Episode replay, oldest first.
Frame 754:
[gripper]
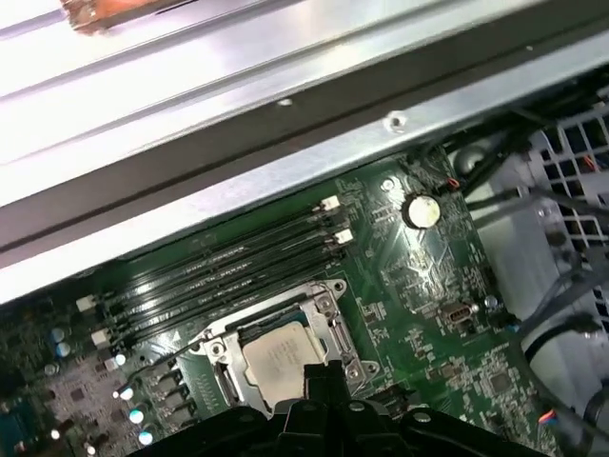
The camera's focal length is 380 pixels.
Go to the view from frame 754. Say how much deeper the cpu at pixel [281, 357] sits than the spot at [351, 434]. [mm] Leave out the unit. 126
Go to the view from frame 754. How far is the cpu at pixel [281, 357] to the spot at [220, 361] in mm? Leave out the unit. 37
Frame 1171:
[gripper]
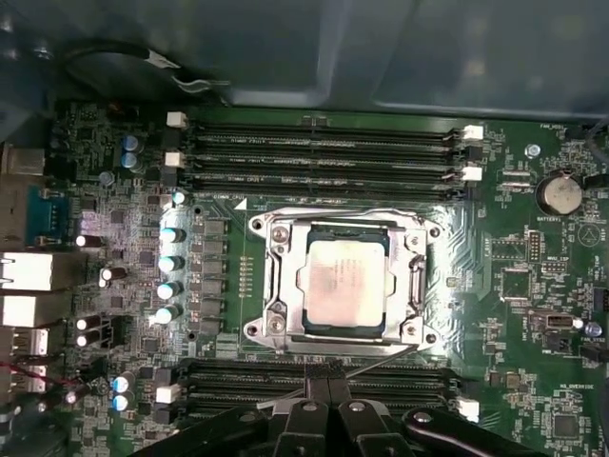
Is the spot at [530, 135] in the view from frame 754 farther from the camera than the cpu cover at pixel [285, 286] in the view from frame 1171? Yes.
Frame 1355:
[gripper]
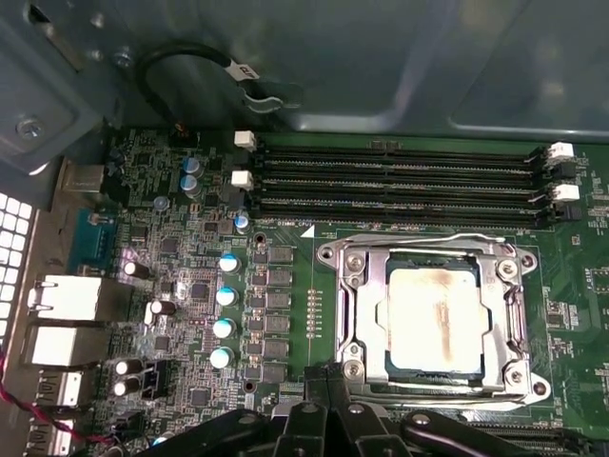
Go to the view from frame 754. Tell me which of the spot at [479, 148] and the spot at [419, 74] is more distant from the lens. spot at [479, 148]
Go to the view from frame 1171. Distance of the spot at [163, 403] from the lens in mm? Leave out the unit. 181
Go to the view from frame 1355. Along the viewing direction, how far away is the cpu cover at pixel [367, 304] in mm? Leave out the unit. 166
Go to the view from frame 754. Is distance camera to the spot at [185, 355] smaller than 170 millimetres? No.
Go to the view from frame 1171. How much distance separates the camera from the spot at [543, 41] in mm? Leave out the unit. 132
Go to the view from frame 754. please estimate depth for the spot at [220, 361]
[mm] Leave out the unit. 225
